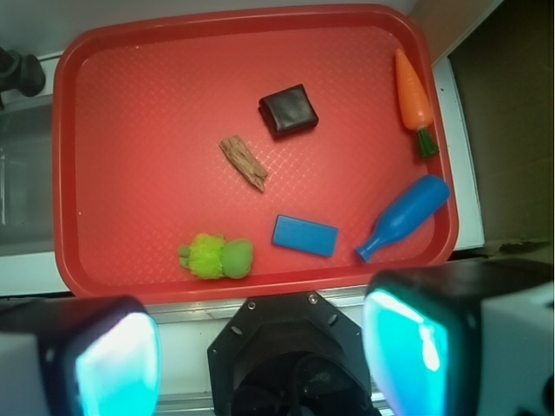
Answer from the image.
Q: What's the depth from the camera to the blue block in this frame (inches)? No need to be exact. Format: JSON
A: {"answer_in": 12}
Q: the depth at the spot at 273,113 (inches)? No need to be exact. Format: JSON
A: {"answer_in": 12}
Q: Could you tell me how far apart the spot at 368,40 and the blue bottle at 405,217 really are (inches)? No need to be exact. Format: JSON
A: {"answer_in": 8}
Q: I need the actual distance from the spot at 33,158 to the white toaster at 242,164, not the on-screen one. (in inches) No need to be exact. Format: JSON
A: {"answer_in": null}
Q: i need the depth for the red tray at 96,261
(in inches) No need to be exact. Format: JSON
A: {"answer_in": 12}
